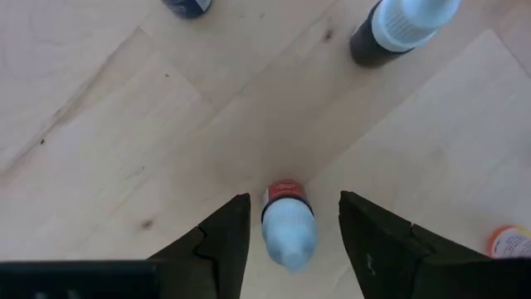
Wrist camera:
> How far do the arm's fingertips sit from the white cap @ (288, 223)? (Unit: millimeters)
32
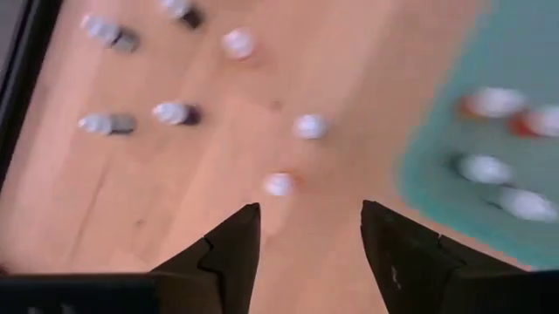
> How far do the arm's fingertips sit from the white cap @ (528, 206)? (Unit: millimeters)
157
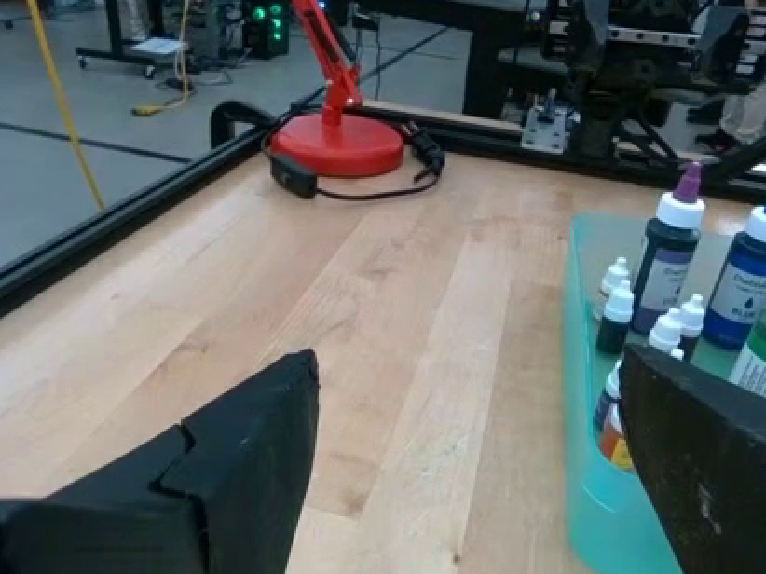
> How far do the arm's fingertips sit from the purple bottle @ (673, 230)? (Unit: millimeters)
296
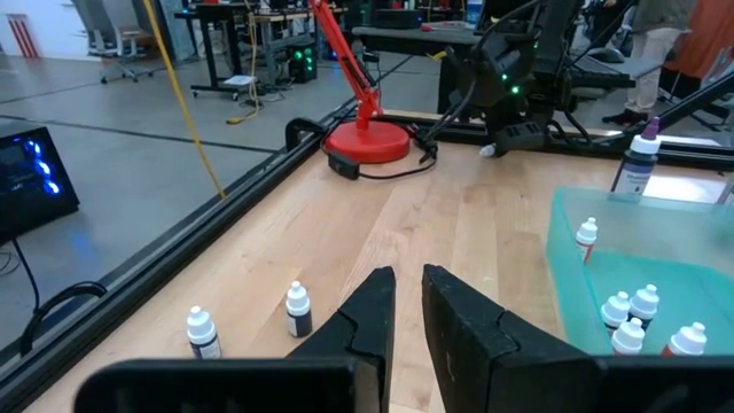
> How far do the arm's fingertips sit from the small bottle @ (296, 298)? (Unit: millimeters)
192
